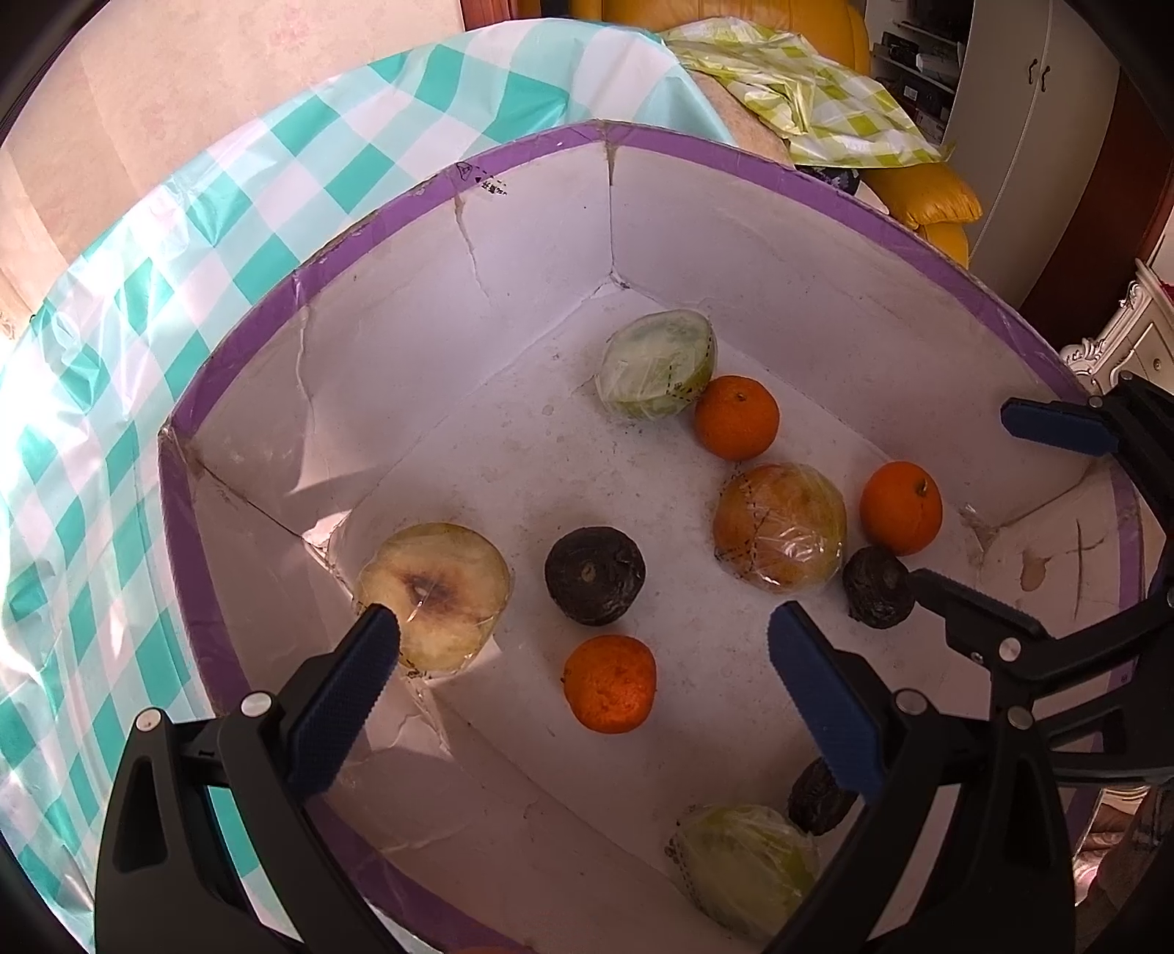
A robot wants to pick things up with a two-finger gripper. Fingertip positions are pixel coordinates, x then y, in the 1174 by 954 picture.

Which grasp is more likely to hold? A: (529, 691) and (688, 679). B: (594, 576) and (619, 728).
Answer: A

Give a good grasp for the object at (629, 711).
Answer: [[539, 685], [678, 682]]

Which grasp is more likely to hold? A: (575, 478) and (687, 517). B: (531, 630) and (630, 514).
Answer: B

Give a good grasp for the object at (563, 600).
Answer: [[522, 586], [666, 570]]

